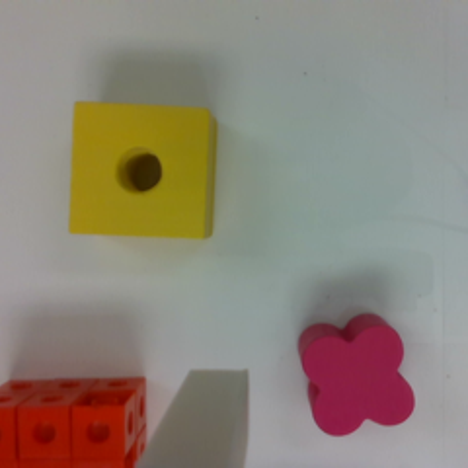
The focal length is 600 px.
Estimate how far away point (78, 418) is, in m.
0.22
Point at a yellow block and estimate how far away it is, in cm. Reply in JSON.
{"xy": [143, 158], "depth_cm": 24.0}
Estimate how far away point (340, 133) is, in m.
0.25
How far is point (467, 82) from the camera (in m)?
0.25
